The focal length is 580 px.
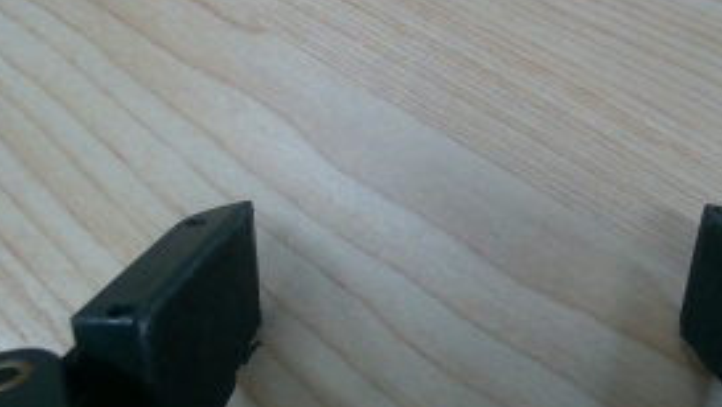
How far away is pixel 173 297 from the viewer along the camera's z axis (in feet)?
0.226

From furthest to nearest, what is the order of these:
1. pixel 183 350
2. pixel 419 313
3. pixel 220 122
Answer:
1. pixel 220 122
2. pixel 419 313
3. pixel 183 350

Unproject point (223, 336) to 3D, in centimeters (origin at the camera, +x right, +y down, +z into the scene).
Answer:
(-1.9, 1.8, 8.1)

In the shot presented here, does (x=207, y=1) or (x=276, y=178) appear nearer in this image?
(x=276, y=178)

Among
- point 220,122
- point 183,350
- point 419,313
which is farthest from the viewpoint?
point 220,122

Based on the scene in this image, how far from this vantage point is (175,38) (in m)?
0.141

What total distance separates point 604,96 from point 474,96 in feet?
0.094

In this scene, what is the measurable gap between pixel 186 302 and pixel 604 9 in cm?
11.8

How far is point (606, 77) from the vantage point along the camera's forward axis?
0.409ft

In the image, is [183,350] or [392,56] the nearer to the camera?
[183,350]

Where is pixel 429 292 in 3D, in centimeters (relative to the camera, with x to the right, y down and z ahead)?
(1.3, 1.6, 10.5)

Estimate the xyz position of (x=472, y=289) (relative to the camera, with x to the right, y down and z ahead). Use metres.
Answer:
(0.020, 0.016, 0.104)

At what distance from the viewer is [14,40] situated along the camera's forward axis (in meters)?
0.145

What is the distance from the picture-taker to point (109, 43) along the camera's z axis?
14.2cm

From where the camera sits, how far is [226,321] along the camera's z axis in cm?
8.2

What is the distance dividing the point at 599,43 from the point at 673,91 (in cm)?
2.0

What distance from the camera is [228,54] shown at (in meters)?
0.137

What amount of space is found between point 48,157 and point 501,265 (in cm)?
9.6

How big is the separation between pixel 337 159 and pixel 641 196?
0.062 meters

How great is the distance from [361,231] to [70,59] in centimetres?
8.3

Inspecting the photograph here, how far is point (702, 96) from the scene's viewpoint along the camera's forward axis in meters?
0.120

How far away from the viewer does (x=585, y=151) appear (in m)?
0.116

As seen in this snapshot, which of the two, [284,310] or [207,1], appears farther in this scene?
[207,1]
